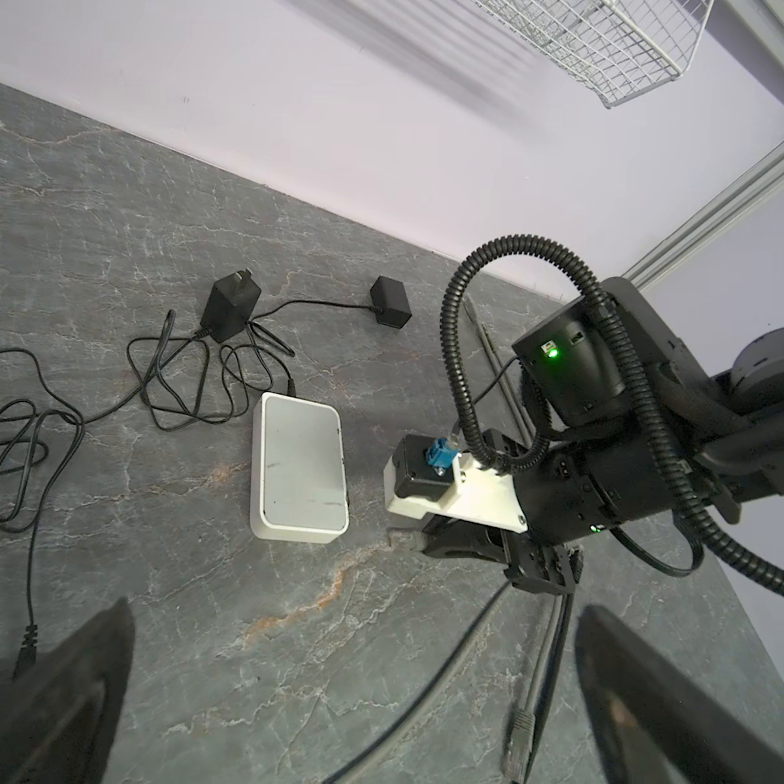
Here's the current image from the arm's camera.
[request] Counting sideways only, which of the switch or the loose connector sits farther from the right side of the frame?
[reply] the switch
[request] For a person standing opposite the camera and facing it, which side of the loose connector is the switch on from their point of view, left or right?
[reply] right
